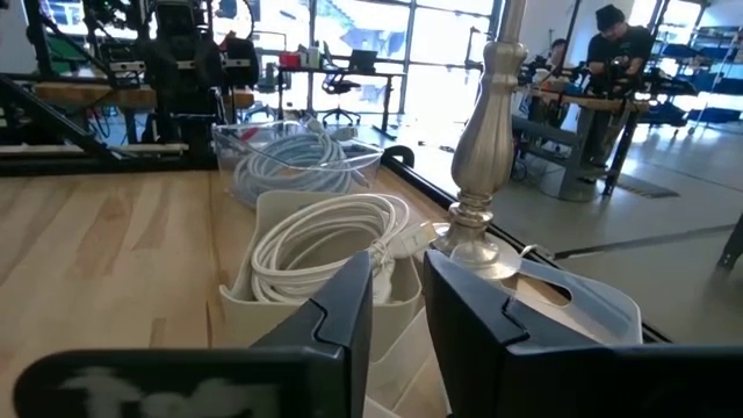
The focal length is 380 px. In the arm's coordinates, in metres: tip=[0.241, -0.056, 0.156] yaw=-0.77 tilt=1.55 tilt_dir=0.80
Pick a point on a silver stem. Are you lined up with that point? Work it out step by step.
Silver stem: at (483, 156)
Spot straight below the gripper: below the picture
Gap right in the picture ≈ 0.098 m
Gap up in the picture ≈ 0.259 m
Picture right, in the arm's axes = (cos(yaw), sin(yaw)) = (cos(-0.77), sin(-0.77)) = (0.718, -0.696)
Picture up, in the arm's axes = (-sin(yaw), cos(yaw)) = (0.696, 0.718)
Move = gap right × picture right + gap up × picture up = 0.098 × (0.718, -0.696) + 0.259 × (0.696, 0.718) = (0.251, 0.118) m
Target = tip + move = (0.241, -0.056) + (0.251, 0.118) = (0.492, 0.062) m
Length of the move = √(0.251² + 0.118²) = 0.277 m
Lined up (within 0.02 m)? 0.277 ≥ 0.02, so no
